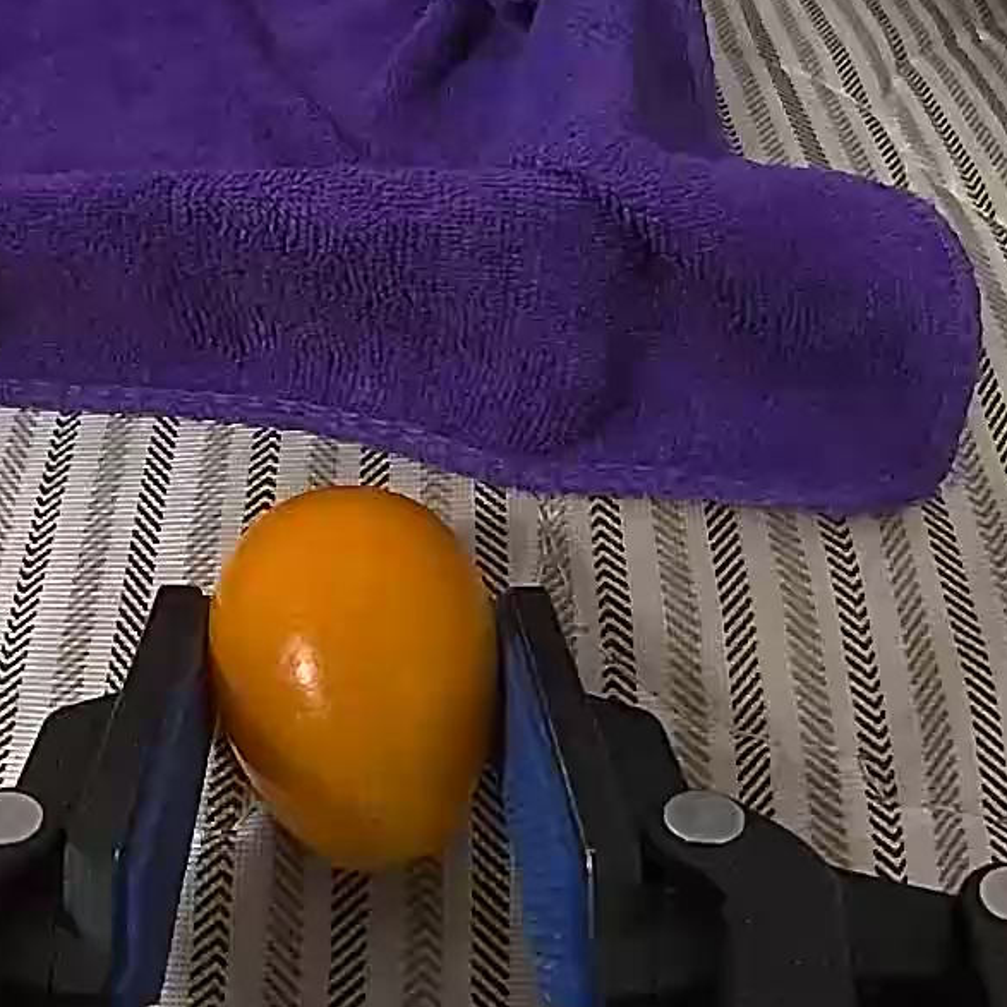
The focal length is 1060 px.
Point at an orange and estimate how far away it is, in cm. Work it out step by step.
Pixel: (354, 671)
Edges: (213, 678), (494, 678)
Size in the image = 494 − 213 = 281 px
Physical size ≈ 2.8 cm
Depth = focal length × physical size ÷ size in the image = 1060 × 2.8 ÷ 281 = 10.6 cm
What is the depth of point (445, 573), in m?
0.10
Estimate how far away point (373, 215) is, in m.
0.13
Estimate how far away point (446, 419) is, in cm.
14.0
